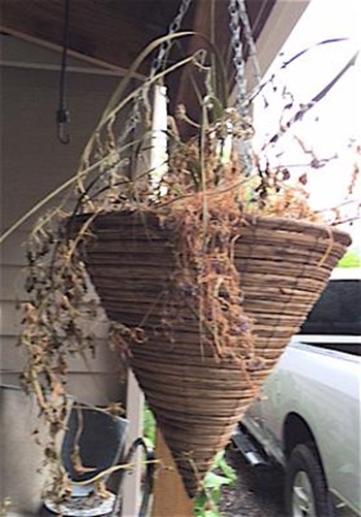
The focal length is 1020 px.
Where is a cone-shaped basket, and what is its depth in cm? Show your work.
Location: (177, 349)
Endpoints: (157, 421), (260, 219)
Apparent size = √((260 - 157)² + (421 - 219)²) = 227 px
Actual size ≈ 29.3 cm
Distance = focal length · actual size / apparent size = 1020 · 29.3 / 227 = 131.7 cm
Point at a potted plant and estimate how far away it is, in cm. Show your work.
Location: (174, 268)
Endpoints: (63, 495), (211, 45)
Apparent size = √((211 - 63)² + (495 - 45)²) = 474 px
Actual size ≈ 61.8 cm
Distance = focal length · actual size / apparent size = 1020 · 61.8 / 474 = 133.0 cm
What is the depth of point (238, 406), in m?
1.338
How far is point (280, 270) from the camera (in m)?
1.306
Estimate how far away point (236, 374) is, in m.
1.310
